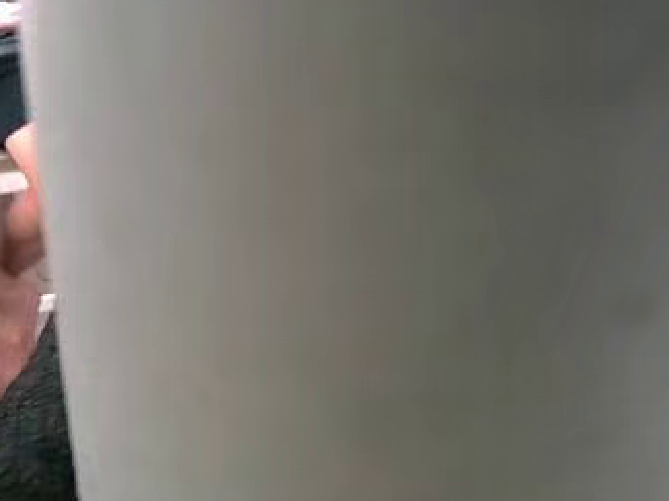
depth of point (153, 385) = 48 mm
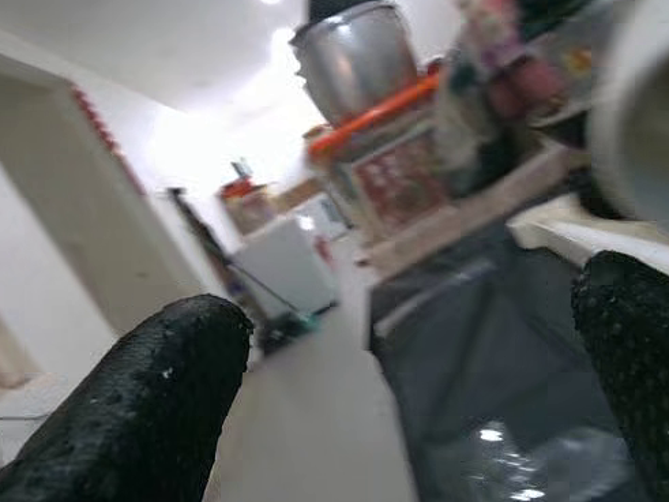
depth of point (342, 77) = 1261 mm
